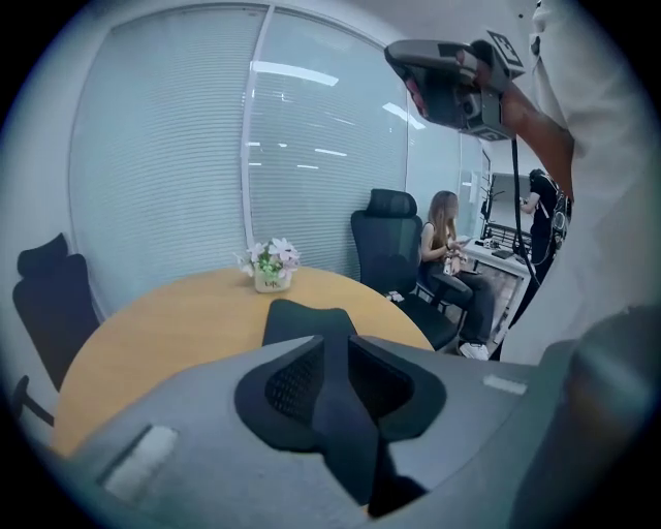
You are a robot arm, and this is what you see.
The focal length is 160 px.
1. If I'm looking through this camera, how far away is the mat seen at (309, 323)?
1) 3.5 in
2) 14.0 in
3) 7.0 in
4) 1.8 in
2
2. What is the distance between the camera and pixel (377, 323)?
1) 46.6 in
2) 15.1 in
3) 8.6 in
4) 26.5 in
2
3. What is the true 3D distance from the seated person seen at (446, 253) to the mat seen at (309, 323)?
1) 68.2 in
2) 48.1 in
2
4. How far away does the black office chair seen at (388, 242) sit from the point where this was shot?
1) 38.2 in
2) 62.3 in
1
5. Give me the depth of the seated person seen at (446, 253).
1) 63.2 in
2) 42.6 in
2
